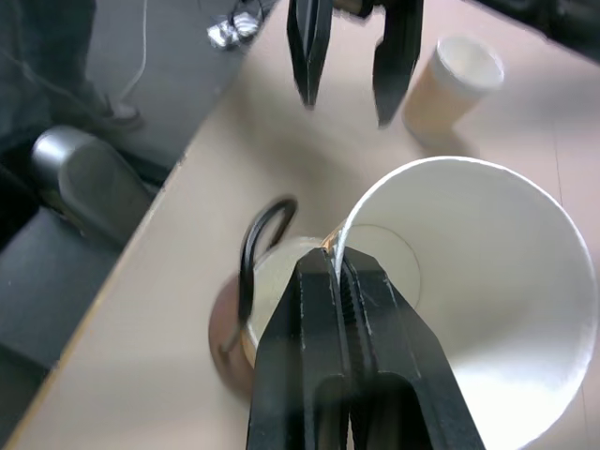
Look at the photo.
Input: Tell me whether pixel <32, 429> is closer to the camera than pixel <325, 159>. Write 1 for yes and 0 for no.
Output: 1
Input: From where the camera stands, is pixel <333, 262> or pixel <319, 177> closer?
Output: Pixel <333, 262>.
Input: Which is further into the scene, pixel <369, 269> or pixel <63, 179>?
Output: Pixel <63, 179>.
